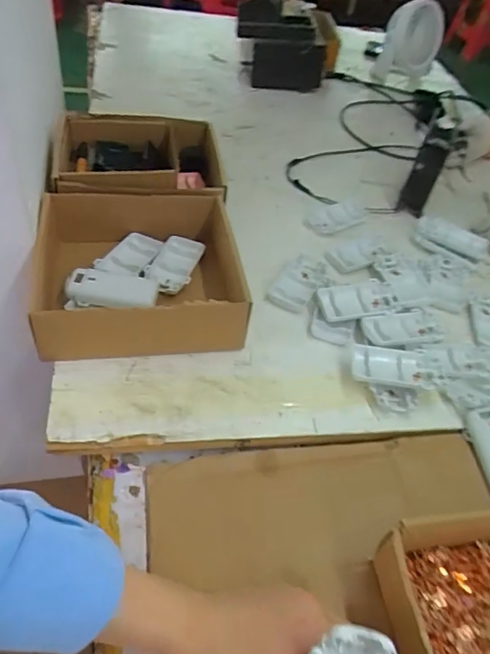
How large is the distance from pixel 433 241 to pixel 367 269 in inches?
4.48

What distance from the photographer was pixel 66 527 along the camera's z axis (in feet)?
1.035

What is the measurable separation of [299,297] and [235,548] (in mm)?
288

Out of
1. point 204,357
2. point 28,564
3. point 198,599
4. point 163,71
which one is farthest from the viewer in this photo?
point 163,71

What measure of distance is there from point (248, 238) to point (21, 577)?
1.620 ft

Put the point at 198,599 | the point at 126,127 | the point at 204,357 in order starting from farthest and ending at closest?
1. the point at 126,127
2. the point at 204,357
3. the point at 198,599

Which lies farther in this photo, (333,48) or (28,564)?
(333,48)

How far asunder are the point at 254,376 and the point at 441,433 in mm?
193

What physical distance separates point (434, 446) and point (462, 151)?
527 mm

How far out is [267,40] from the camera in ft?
3.048

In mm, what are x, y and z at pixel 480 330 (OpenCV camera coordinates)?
(275, 4, 601)

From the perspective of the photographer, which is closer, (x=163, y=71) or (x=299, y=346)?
(x=299, y=346)

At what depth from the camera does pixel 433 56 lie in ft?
3.794

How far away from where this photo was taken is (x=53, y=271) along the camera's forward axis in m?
0.622

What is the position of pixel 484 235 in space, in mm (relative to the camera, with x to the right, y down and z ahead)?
(333, -127, 716)

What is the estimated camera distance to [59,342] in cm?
47.5

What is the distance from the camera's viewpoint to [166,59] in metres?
1.068

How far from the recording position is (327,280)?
62.3 centimetres

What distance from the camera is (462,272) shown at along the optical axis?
0.667 meters

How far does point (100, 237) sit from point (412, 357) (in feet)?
1.249

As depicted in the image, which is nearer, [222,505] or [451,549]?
[451,549]

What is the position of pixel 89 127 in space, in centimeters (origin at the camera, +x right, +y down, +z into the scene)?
(-20.9, -26.8, 69.4)

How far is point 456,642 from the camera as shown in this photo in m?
0.366
